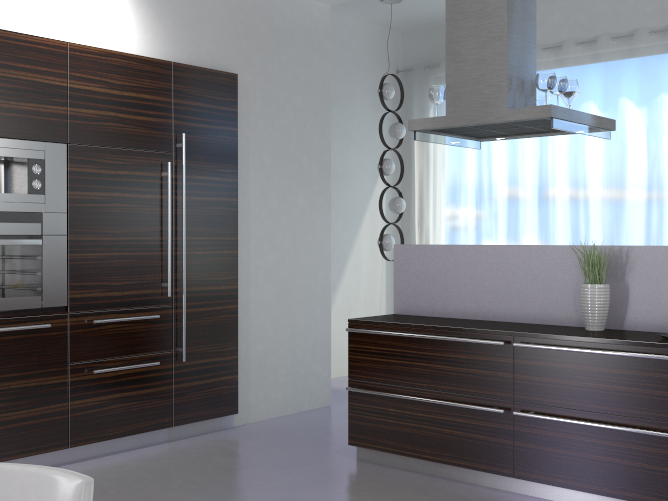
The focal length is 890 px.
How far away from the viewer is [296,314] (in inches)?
268

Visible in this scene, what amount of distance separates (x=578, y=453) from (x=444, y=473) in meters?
0.85

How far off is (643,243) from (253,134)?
352 centimetres

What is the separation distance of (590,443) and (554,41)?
4861mm

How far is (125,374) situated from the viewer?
216 inches

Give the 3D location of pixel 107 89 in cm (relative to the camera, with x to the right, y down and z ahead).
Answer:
(-139, -99, 535)

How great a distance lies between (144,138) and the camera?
5.58 metres

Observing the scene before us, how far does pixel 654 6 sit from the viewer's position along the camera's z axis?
7678 mm

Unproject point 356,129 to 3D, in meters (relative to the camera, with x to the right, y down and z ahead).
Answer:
(0.22, -1.19, 8.76)

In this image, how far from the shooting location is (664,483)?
419cm

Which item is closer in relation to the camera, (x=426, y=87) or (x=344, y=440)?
(x=344, y=440)

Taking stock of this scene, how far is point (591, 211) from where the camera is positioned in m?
8.01

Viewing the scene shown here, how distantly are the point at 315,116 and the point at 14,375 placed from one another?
3.17m

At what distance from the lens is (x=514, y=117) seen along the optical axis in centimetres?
524

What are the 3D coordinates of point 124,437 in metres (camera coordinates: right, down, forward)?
(-1.32, 1.18, 5.54)

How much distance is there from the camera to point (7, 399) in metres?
4.86

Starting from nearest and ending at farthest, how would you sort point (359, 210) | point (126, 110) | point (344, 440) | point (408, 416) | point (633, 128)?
point (408, 416), point (126, 110), point (344, 440), point (633, 128), point (359, 210)

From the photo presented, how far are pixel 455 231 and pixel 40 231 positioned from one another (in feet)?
15.8

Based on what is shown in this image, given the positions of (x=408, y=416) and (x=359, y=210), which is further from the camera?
(x=359, y=210)

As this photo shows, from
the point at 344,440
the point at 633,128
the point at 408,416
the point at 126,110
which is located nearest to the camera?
the point at 408,416

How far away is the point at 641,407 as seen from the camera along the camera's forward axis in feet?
14.0

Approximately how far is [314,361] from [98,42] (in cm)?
298
